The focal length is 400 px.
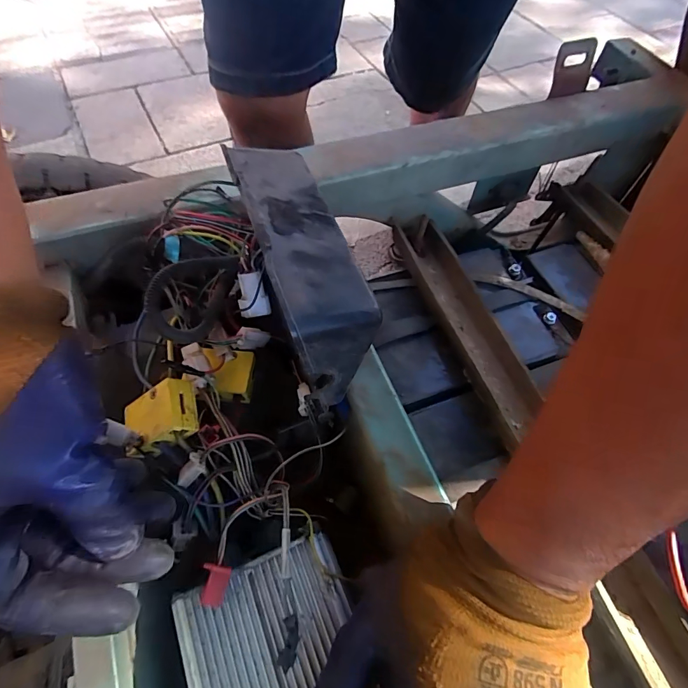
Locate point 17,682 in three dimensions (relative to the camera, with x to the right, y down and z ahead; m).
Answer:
(-0.279, 0.291, 0.339)

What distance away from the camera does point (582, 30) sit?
1.792m

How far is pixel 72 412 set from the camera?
17.3cm

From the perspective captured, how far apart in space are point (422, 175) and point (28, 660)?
572mm

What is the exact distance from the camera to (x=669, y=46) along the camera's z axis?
1.679 meters

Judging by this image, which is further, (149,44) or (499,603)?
(149,44)

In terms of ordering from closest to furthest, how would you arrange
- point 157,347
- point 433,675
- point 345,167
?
point 433,675, point 157,347, point 345,167

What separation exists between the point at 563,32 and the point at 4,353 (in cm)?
236.0

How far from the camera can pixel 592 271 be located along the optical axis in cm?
44.1

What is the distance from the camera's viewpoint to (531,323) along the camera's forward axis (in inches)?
15.93

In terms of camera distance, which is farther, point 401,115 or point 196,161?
point 401,115

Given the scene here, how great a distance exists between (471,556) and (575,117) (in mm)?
461

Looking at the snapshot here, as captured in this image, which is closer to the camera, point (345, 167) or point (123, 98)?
point (345, 167)

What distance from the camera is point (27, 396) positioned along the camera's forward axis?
0.162 meters

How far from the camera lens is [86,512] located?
6.90 inches

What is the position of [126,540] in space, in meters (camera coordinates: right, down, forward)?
(-0.104, 0.095, 0.192)

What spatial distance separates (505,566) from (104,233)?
0.364 m

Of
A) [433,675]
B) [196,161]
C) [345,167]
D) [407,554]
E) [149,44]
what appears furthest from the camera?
[149,44]

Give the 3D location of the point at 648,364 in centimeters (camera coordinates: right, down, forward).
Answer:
(9.1, 0.6, 11.9)

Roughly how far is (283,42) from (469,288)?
344mm

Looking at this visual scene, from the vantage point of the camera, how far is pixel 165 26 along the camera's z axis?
1.637 meters

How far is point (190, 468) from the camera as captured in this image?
253mm

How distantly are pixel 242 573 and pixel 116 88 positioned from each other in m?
1.691
